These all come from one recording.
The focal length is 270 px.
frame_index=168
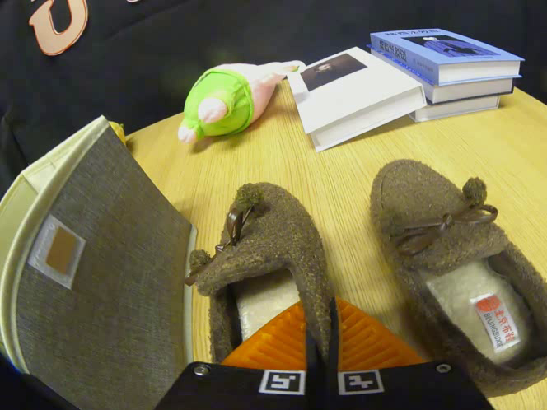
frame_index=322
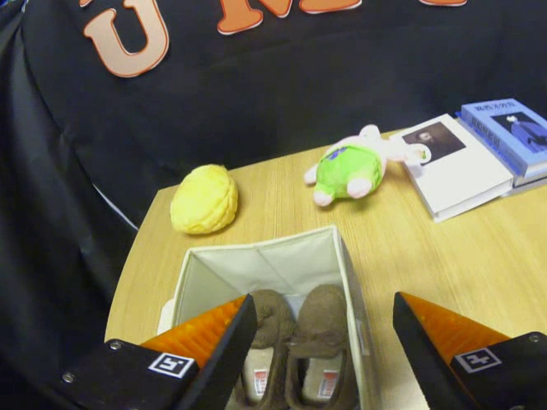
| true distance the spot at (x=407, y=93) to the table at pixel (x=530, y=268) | 582 mm. |
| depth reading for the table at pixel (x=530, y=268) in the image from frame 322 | 255 mm. |
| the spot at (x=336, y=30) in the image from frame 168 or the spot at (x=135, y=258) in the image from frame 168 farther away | The spot at (x=336, y=30) in the image from frame 168. |
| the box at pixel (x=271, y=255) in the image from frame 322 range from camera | 300 mm. |
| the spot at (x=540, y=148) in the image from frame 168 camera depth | 203 mm. |
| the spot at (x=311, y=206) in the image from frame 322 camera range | 551 mm. |
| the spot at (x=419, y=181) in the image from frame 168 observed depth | 174 mm. |
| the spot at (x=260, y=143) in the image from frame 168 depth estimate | 397 mm. |
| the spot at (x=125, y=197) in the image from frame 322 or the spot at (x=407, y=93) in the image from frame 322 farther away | The spot at (x=125, y=197) in the image from frame 322. |
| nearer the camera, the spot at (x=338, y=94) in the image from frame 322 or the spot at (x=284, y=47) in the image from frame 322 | The spot at (x=284, y=47) in the image from frame 322. |
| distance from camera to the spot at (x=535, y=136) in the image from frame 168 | 218 mm. |
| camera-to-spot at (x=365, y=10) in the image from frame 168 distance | 464 mm. |
